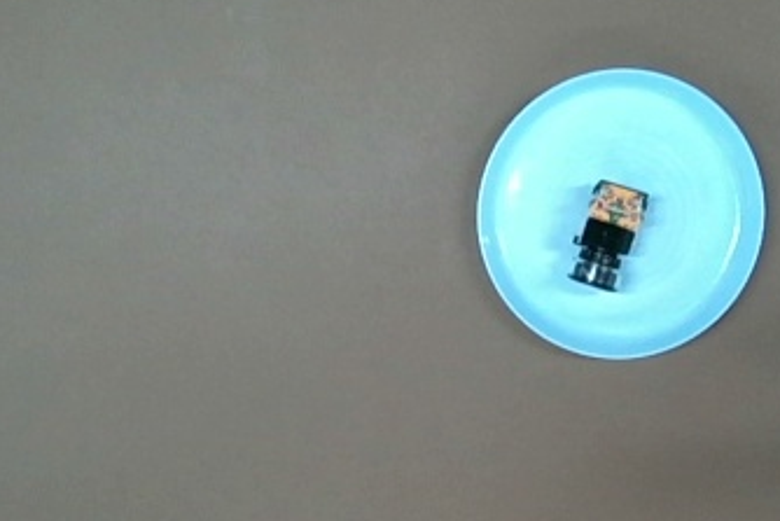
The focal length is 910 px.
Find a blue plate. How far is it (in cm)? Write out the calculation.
Location: (641, 129)
Opposite edges: (519, 315), (723, 111)
Apparent span = √((723 − 519)² + (315 − 111)²) = 288 px
Real span ≈ 18.6 cm
Distance = focal length × real span / apparent span = 910 × 18.6 / 288 = 58.8 cm
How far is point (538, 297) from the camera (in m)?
0.612
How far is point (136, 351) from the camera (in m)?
0.641
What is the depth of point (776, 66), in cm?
58.5
